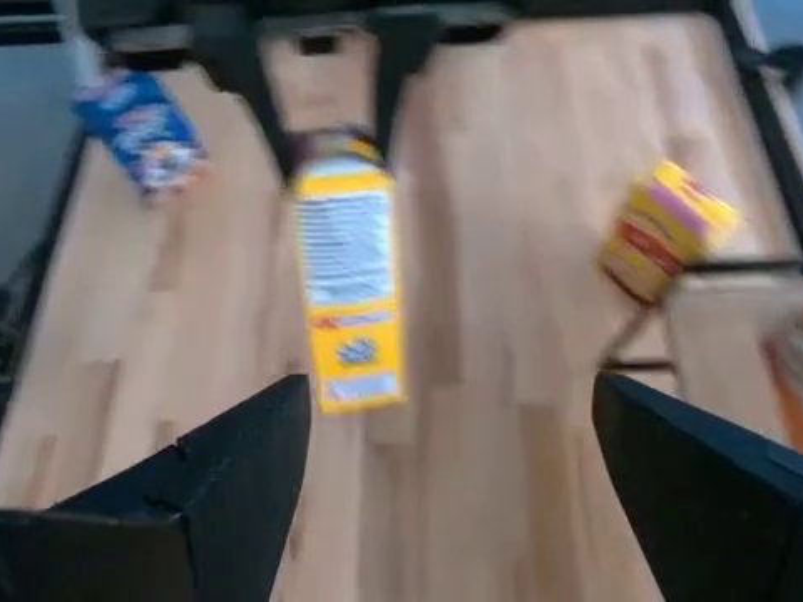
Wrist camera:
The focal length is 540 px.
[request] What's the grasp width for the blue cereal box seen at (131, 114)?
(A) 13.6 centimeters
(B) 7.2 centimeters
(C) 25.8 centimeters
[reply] B
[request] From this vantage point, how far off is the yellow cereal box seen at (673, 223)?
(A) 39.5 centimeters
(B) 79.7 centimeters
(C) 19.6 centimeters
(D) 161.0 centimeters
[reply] A
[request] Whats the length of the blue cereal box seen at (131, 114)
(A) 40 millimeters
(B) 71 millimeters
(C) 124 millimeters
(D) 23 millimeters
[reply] C
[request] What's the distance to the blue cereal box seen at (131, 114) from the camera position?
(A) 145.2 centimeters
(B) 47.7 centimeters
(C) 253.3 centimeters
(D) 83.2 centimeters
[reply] B
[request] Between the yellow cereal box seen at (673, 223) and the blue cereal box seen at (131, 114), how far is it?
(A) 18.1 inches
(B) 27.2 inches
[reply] A
